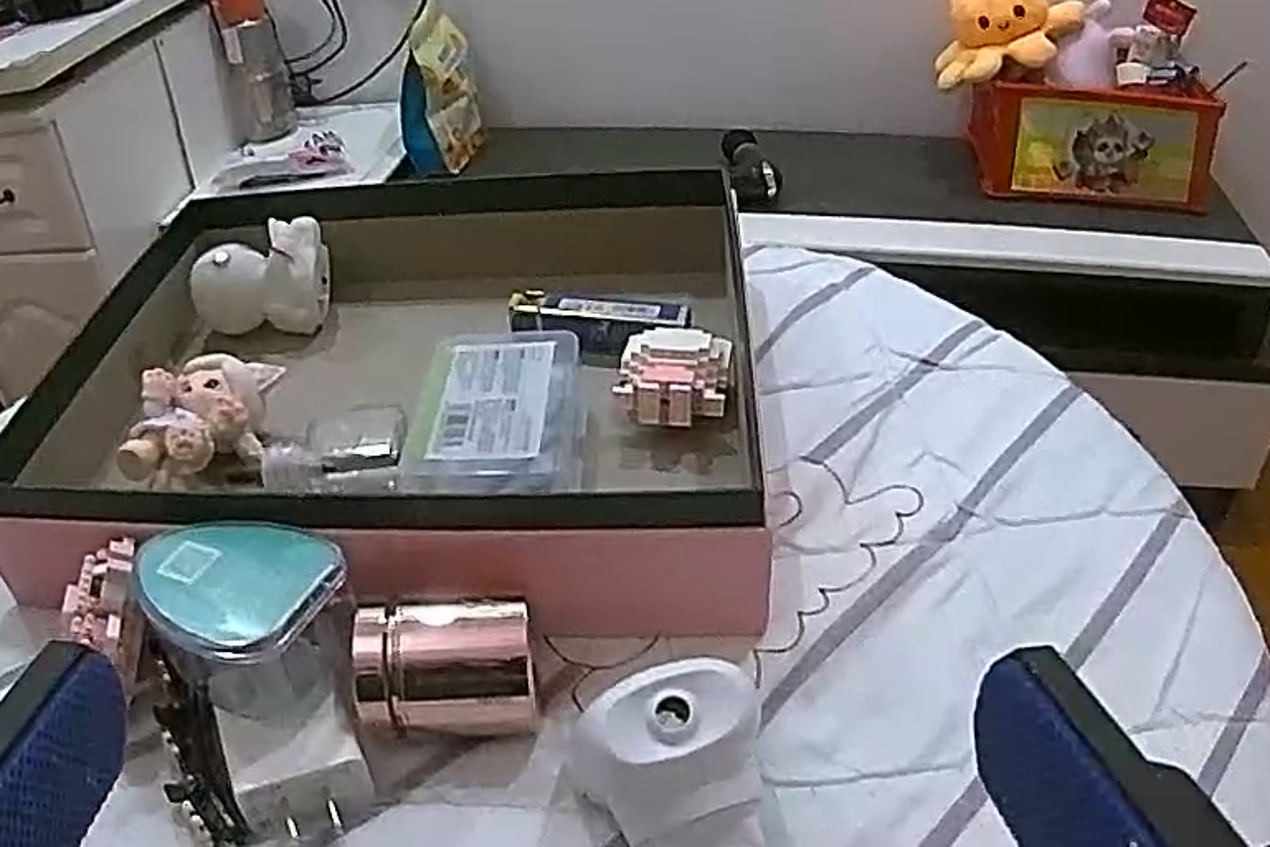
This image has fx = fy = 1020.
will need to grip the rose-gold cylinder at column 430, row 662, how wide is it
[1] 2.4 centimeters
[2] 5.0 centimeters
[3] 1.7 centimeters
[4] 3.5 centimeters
2
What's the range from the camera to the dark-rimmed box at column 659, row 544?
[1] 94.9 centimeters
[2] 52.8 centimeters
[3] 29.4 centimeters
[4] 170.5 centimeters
3
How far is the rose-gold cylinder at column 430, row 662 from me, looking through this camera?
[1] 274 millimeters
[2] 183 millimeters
1
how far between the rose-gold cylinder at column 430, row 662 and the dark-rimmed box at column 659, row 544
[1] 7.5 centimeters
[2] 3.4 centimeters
1
